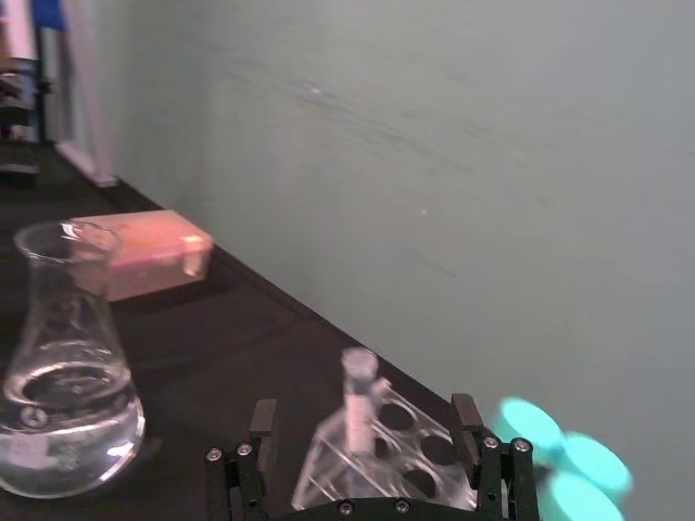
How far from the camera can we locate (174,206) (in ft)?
3.952

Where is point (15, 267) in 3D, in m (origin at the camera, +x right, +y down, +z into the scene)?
(-0.327, 0.006, 0.419)

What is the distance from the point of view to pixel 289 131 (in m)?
0.910

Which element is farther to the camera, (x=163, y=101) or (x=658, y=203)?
(x=163, y=101)

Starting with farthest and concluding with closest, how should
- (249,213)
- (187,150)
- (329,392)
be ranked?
(187,150), (249,213), (329,392)

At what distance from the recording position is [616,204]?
596mm

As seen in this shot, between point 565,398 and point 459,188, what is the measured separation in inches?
15.41

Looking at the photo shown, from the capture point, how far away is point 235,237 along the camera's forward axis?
108.1 centimetres

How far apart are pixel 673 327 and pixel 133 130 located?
1.347 metres

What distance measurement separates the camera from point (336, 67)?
81.7 cm

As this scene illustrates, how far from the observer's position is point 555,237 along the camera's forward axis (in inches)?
25.74

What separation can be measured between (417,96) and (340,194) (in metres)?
0.243

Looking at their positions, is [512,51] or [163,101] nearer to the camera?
[512,51]

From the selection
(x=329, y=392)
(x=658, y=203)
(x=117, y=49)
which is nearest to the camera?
(x=329, y=392)

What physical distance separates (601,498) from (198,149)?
1.095m

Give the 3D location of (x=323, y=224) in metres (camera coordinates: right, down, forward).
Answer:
(-0.049, -0.079, 0.914)

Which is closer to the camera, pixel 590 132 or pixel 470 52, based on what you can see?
pixel 590 132

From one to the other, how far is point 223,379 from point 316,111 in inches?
25.22

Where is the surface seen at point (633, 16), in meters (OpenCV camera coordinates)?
(0.369, -0.314, 0.544)

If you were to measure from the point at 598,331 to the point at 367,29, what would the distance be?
25.18 inches

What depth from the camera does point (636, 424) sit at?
0.645 m

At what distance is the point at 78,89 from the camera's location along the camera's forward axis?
1.959ft

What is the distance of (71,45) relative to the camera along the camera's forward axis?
1.856 ft
